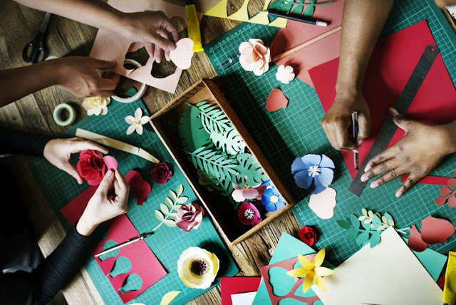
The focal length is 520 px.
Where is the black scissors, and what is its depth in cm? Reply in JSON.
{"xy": [37, 44], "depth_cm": 104.7}
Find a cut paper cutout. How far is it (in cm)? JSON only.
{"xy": [130, 252], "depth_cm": 102.6}
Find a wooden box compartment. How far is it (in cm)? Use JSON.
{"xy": [190, 172], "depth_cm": 98.4}
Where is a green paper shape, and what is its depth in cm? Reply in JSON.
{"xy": [192, 130], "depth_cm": 97.8}
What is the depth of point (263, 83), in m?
0.975
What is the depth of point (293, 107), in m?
0.965
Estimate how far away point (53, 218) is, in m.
1.064
